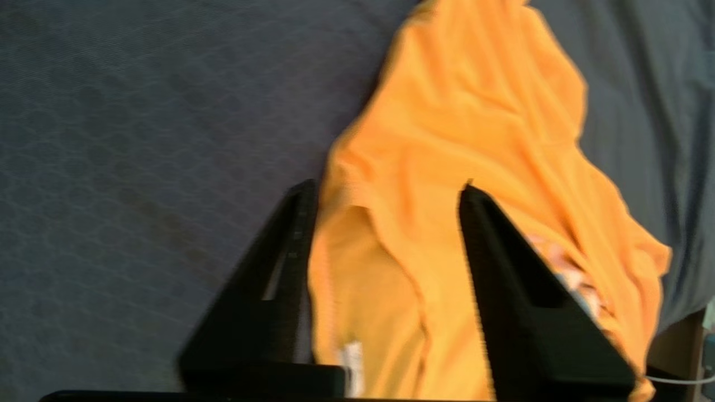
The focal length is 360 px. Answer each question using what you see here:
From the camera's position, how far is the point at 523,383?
0.075 meters

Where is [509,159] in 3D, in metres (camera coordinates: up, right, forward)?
(0.030, 0.096, 0.230)

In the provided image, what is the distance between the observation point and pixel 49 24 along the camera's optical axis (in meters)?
0.109

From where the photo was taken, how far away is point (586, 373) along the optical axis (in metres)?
0.065

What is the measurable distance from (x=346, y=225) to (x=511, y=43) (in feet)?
0.474

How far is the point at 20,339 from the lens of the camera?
0.116 metres

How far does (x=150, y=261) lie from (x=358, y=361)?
0.105m

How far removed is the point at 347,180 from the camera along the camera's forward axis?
160mm

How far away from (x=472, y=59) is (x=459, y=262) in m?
0.112

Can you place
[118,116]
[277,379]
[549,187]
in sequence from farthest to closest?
[549,187] > [118,116] > [277,379]

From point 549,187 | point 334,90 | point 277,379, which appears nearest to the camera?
point 277,379

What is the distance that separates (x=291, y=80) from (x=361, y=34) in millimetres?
41

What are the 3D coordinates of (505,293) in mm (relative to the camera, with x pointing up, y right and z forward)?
(-20, 35, 84)

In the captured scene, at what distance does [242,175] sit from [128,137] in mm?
42

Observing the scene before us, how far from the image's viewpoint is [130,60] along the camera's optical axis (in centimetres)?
12.2

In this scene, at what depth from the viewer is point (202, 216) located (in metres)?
0.144

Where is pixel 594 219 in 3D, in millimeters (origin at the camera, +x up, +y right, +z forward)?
(-12, 219, 333)

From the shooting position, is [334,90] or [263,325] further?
[334,90]

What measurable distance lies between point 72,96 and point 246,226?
0.074 m

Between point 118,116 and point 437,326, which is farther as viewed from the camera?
point 437,326

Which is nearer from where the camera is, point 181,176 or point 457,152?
point 181,176

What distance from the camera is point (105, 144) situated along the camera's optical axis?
121 millimetres

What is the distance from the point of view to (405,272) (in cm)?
18.3
